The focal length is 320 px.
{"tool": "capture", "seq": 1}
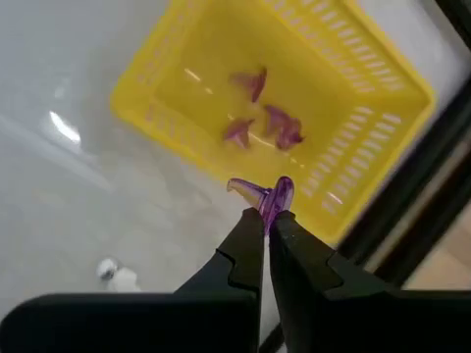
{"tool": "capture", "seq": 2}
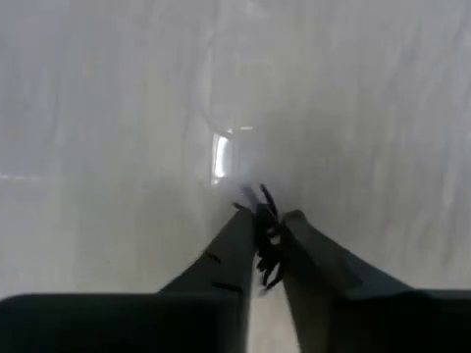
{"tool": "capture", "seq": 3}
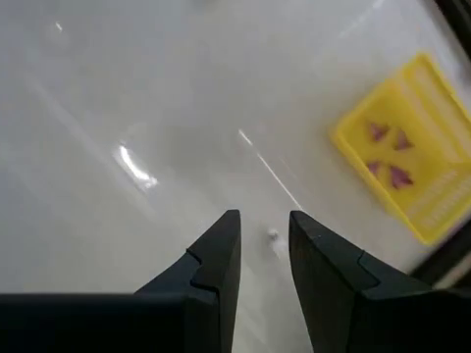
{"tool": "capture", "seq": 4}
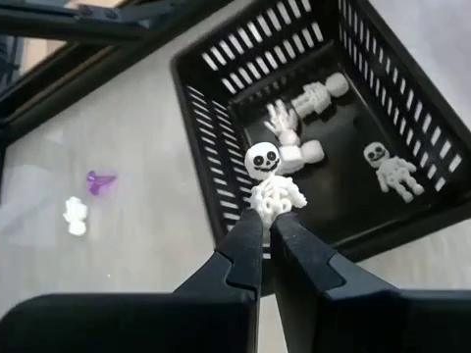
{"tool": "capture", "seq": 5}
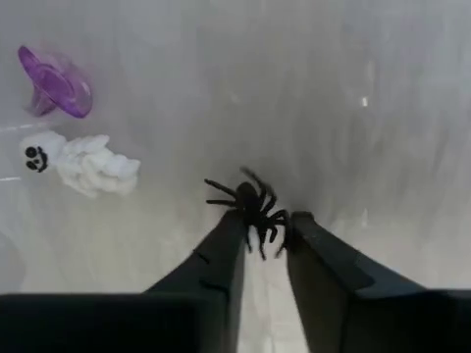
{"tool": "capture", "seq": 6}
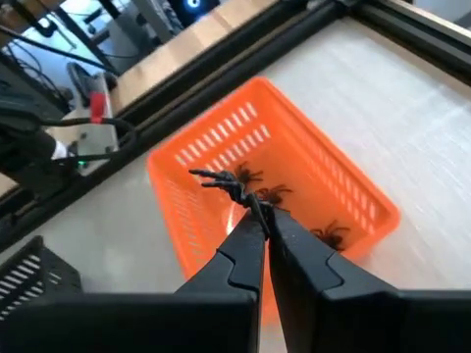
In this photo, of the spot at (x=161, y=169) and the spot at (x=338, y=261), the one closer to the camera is the spot at (x=338, y=261).
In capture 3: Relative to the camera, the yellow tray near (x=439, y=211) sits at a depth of 320 millimeters.
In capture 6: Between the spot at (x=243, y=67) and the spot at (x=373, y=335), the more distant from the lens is the spot at (x=243, y=67).
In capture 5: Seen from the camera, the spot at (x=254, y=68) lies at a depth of 69 millimeters.
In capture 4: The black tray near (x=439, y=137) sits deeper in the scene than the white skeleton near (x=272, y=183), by 21 millimeters.
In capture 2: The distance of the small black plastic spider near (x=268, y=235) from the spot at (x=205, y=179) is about 26 millimeters.
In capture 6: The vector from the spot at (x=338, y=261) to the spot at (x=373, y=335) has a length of 29 millimeters.
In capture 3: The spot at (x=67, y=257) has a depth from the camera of 315 millimeters.
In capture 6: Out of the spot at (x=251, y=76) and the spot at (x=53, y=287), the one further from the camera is the spot at (x=251, y=76).
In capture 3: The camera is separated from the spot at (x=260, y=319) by 351 millimeters.
